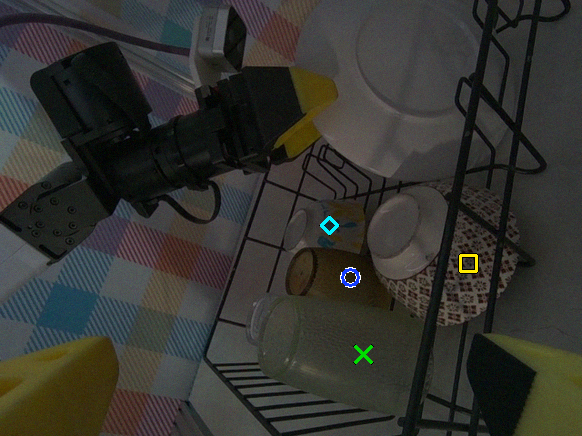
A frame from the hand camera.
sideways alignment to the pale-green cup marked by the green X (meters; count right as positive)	0.050
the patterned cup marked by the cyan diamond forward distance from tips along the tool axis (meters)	0.281
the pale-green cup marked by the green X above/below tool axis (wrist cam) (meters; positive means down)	0.115
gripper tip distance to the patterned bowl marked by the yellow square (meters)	0.184
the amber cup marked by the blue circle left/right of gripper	right
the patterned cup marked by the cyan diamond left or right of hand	right
